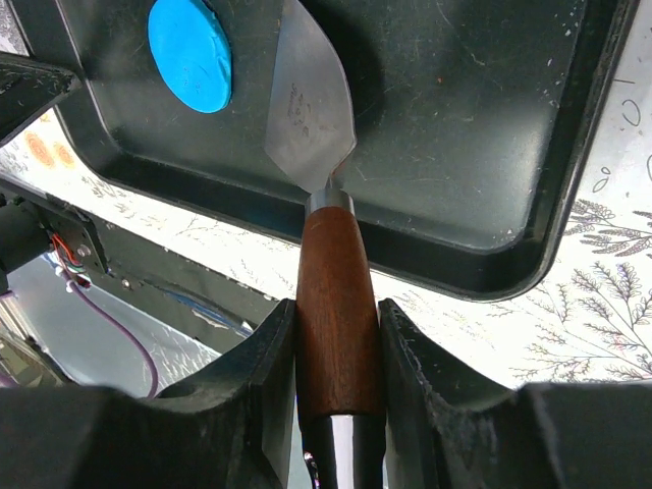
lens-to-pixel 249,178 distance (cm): 29
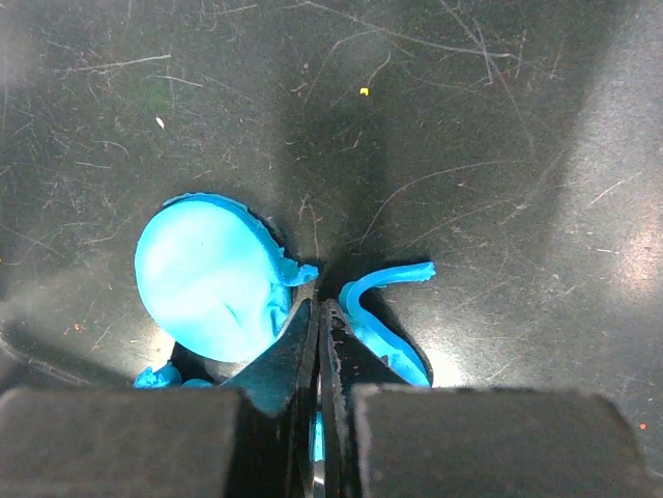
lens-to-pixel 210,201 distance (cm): 14
